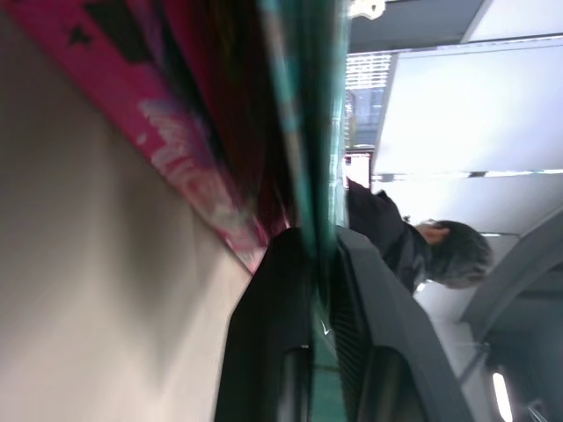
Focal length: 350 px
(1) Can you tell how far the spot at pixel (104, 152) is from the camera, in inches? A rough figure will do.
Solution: Roughly 3 inches from the viewpoint.
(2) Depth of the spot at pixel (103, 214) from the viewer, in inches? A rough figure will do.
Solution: Roughly 3 inches from the viewpoint.
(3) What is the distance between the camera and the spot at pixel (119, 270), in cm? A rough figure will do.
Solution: Maybe 9 centimeters.
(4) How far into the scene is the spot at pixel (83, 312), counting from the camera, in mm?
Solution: Around 81 millimeters.
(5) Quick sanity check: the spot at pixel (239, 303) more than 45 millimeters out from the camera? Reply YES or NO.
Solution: YES
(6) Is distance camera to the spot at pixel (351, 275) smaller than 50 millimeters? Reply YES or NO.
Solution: NO
